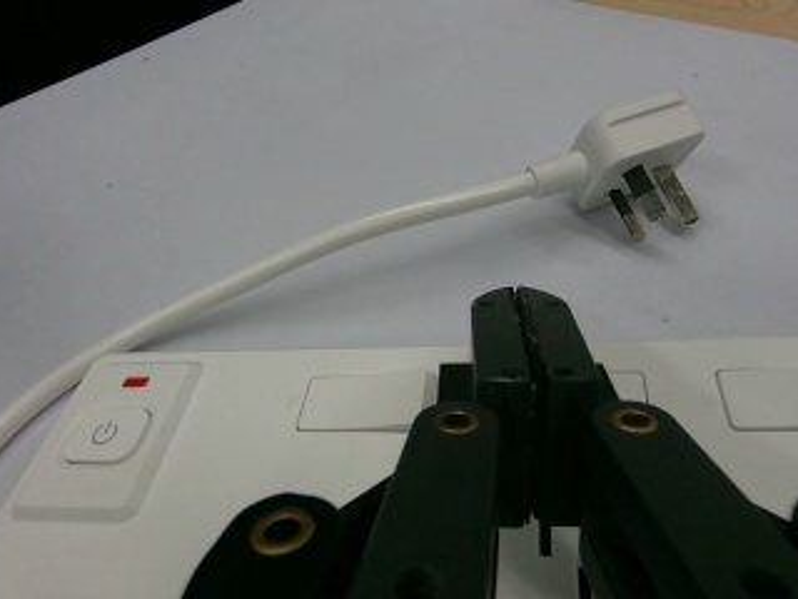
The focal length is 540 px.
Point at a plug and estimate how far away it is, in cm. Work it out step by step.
Pixel: (639, 138)
Edges: (573, 189), (688, 155)
Apparent size = sqrt((688 - 573)**2 + (189 - 155)**2) = 120 px
True size ~ 3.7 cm
Distance = focal length * true size / apparent size = 540 * 3.7 / 120 = 16.6 cm
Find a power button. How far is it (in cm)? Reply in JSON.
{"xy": [110, 430], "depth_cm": 11.9}
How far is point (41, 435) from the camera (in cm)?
15.4
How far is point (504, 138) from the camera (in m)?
0.222
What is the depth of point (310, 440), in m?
0.113
